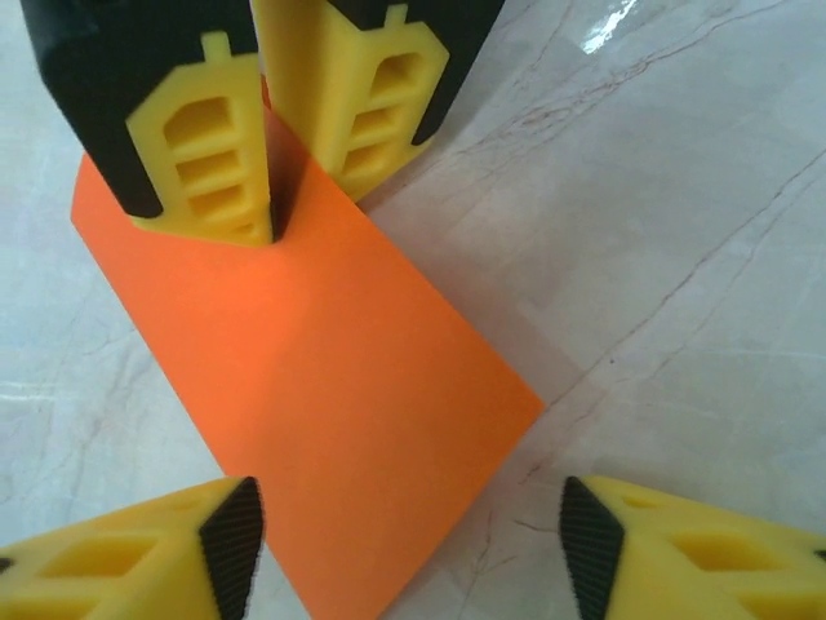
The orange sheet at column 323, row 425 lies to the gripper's left.
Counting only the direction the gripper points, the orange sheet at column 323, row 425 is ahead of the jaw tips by 3 cm.
